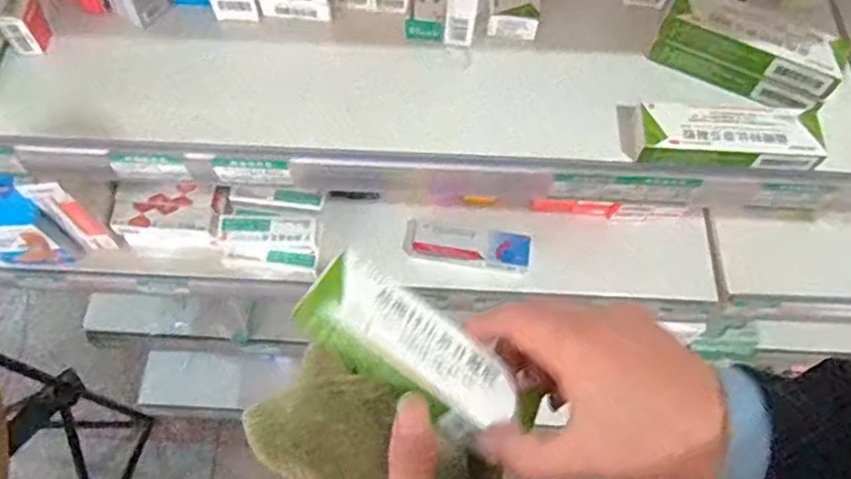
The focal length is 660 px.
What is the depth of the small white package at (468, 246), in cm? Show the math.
Edges: (404, 237), (530, 254)
True size: about 15.2 cm
Apparent size = sqrt((530 - 404)^2 + (254 - 237)^2) = 127 px
Distance = focal length * true size / apparent size = 660 * 15.2 / 127 = 79.0 cm
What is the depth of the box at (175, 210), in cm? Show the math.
Edges: (112, 207), (226, 206)
True size: about 13.5 cm
Apparent size = sqrt((226 - 112)^2 + (207 - 206)^2) = 114 px
Distance = focal length * true size / apparent size = 660 * 13.5 / 114 = 78.2 cm
